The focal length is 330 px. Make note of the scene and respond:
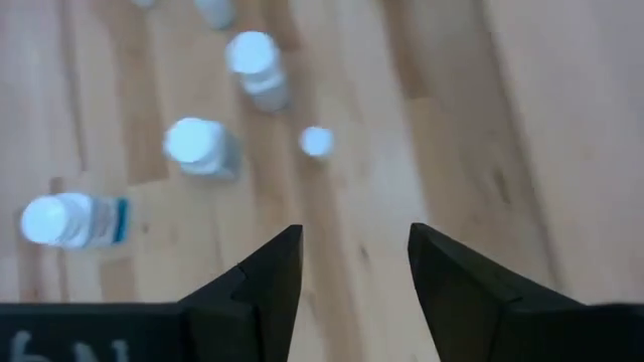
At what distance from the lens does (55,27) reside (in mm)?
387

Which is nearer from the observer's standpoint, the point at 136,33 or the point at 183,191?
the point at 183,191

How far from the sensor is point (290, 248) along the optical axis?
85 mm

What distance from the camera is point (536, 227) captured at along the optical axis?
13.16 inches

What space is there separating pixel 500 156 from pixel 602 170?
106mm

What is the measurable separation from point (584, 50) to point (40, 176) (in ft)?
2.042

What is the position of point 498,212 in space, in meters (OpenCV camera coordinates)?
(0.181, 0.029, 0.338)

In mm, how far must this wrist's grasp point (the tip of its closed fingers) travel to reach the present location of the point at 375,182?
243

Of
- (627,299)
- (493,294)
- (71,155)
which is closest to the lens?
(493,294)

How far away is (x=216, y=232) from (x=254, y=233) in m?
0.040

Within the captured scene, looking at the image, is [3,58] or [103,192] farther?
[3,58]

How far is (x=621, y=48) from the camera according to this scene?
0.357 m

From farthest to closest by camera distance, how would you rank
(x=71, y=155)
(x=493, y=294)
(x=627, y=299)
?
(x=71, y=155), (x=627, y=299), (x=493, y=294)

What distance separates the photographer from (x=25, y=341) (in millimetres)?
36

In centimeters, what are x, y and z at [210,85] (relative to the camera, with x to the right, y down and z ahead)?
(-13.0, -11.2, 37.0)

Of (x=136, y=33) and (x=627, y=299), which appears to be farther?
(x=136, y=33)

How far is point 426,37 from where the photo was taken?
14.52 inches

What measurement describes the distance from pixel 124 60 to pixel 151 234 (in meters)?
0.207

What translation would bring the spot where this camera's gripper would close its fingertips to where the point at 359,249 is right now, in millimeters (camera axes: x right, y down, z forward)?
(26, 49, 229)

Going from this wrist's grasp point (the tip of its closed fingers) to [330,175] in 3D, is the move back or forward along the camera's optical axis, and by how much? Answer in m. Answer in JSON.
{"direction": "forward", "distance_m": 0.241}

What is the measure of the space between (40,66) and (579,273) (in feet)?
2.089

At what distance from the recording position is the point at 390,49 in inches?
14.50

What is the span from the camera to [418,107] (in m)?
0.357

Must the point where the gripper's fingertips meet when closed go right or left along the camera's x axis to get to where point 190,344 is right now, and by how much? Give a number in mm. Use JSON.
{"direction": "left", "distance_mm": 26}

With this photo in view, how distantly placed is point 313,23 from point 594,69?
31.6 cm

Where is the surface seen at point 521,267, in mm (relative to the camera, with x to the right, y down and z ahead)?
(201, 85, 329)

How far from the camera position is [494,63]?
0.361 m
